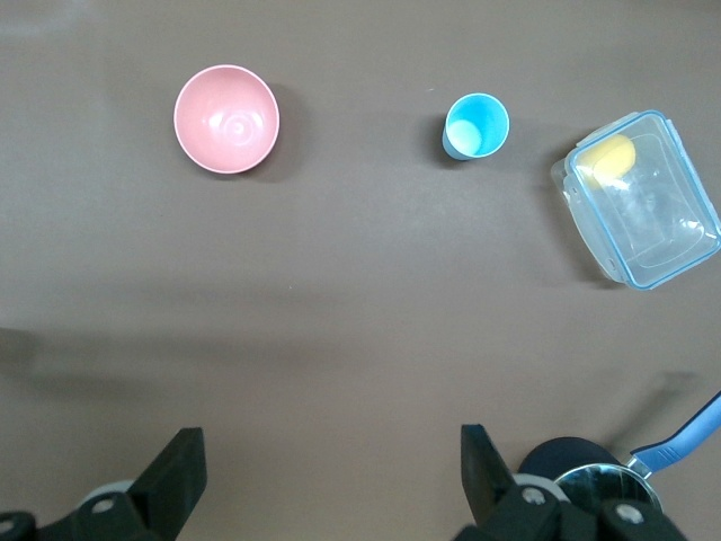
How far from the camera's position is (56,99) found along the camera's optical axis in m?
0.594

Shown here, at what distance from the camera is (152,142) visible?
1.967 feet

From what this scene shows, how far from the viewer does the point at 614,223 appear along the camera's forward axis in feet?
1.831

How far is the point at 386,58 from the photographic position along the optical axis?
0.589 meters

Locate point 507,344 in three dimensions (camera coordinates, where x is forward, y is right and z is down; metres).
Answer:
(0.626, 0.207, 0.104)

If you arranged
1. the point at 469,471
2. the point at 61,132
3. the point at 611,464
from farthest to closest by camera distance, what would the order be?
the point at 61,132
the point at 611,464
the point at 469,471

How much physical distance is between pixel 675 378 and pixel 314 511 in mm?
567

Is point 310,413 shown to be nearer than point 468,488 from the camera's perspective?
No

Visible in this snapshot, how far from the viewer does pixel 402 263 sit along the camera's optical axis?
61.5 cm

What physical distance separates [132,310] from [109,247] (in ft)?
0.311

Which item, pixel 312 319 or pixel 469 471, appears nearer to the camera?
pixel 469 471

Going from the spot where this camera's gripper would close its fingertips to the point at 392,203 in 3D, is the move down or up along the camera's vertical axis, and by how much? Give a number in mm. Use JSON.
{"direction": "up", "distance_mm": 155}

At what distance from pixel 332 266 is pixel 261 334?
141 millimetres

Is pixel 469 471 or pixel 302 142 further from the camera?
pixel 302 142

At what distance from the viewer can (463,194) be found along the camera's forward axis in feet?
1.989

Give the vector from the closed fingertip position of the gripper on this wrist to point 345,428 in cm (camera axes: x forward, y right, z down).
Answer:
(47.5, -1.6, 17.0)

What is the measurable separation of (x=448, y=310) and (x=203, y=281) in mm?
352

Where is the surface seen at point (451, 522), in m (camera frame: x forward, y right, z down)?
(0.654, 0.133, 0.378)

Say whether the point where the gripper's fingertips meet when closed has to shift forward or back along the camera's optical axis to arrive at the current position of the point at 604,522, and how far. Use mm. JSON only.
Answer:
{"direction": "back", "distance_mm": 70}

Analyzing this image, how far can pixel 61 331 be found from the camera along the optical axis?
0.626 metres

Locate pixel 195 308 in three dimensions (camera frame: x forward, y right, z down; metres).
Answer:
(0.622, -0.240, 0.051)

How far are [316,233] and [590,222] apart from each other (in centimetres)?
36.0

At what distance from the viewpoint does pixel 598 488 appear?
1.868 feet

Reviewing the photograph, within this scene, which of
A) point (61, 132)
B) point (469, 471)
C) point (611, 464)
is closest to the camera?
point (469, 471)

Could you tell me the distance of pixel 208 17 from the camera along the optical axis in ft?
1.914

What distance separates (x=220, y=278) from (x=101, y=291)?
17.2cm

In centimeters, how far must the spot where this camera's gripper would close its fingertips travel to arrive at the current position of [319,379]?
48.0
